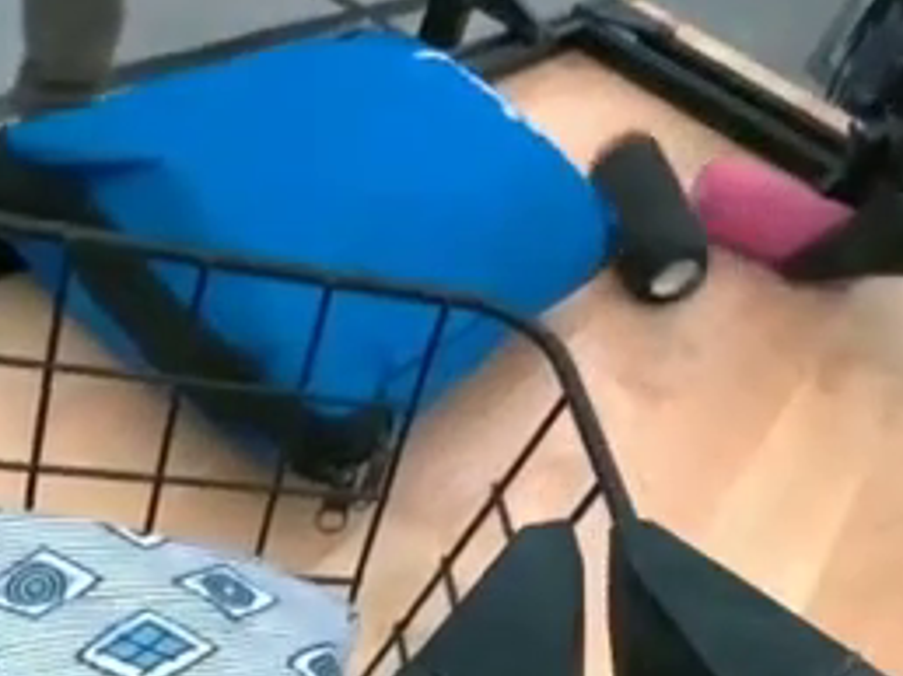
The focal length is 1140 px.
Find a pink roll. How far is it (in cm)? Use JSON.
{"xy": [757, 208], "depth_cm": 62.5}
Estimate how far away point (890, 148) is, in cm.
60.4
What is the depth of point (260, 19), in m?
2.822
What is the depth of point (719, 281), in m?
0.610
